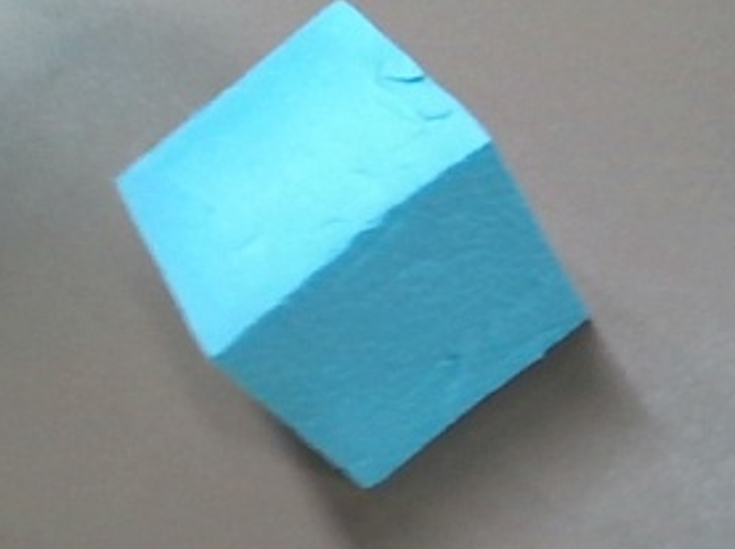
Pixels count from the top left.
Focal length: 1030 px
- the free blue cube z-depth (centimetres): 17.3
- the free blue cube grasp width (centimetres): 6.0
